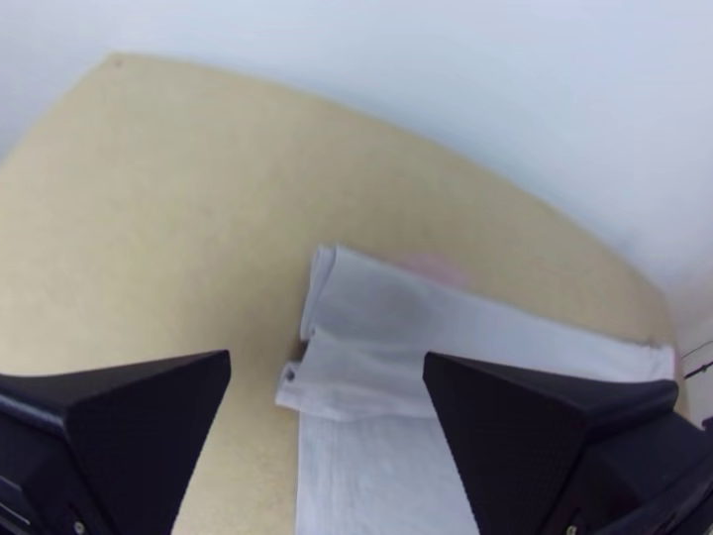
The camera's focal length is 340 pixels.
1. Please compare point (440, 505) and the t-shirt at (387, 306) and say which is nearer to the camera.
point (440, 505)
2. Could you work out the distance between point (396, 359) and the t-shirt at (387, 306)?
approximately 3.7 cm
3. What is the Euclidean distance between point (527, 92) and point (121, 249)?
approximately 42.8 cm
